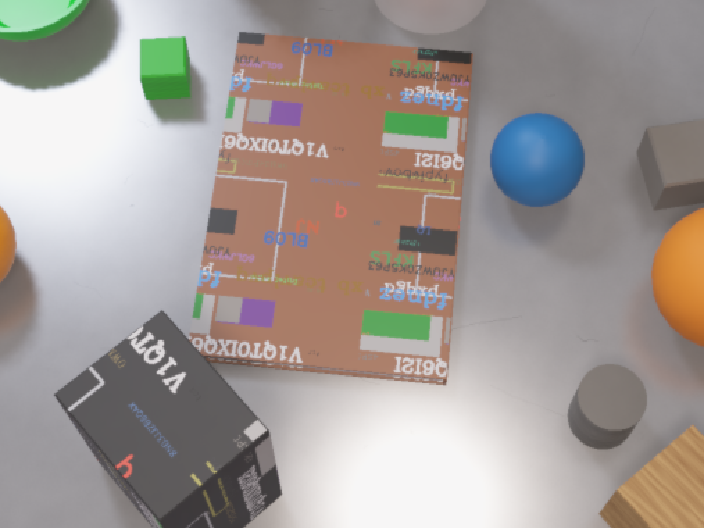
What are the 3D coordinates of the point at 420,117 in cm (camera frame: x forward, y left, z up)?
(80.0, -4.1, 8.9)

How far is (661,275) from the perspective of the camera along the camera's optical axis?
718mm

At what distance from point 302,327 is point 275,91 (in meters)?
0.15

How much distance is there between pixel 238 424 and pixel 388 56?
0.30 metres

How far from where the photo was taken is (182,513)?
60.5 centimetres

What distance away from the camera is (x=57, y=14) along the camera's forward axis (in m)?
0.84

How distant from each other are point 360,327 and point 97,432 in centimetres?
19.0

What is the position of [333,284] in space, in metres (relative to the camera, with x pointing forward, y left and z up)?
(0.757, 0.010, -0.012)

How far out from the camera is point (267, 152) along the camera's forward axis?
0.79 m

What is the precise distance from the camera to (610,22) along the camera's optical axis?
2.755ft

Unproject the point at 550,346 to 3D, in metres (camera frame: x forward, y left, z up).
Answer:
(0.753, -0.113, -0.047)

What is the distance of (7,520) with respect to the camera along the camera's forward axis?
713 millimetres

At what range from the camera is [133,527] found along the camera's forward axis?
0.71 meters

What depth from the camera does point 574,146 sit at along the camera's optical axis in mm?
750

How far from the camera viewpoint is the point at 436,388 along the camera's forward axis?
0.74 m
